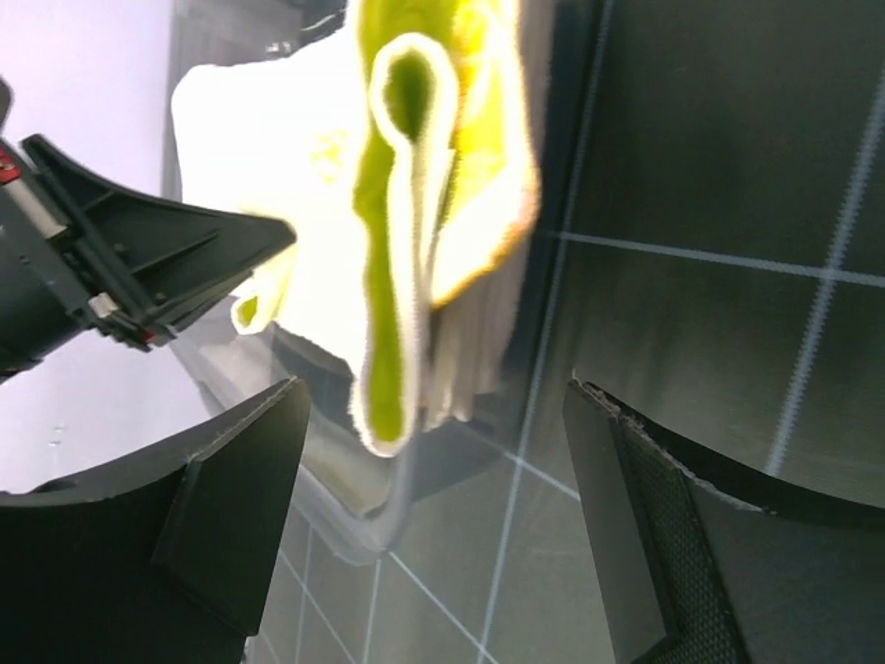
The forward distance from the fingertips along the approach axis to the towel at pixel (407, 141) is 5.9 cm.
